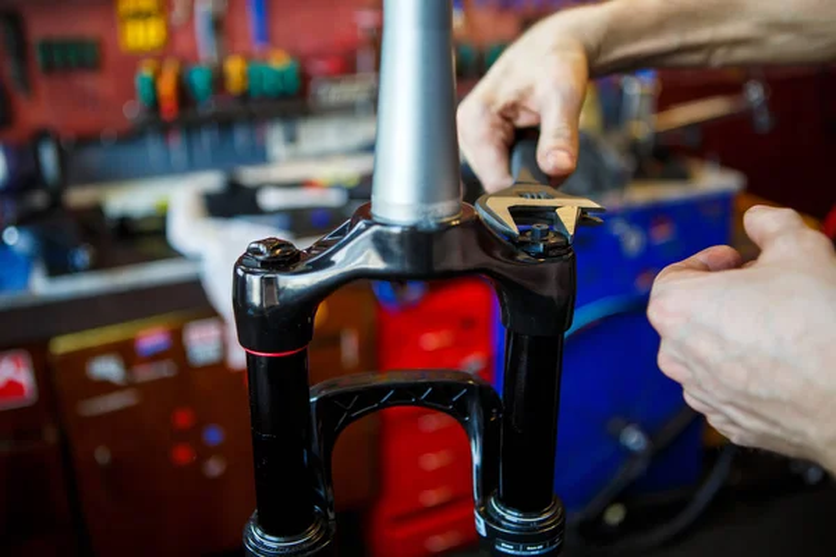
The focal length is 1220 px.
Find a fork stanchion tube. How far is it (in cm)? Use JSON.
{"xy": [530, 421], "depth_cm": 61.7}
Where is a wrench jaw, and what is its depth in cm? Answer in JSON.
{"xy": [535, 209], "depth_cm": 62.5}
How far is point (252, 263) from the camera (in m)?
0.583
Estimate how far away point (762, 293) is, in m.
0.599
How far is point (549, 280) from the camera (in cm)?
59.2
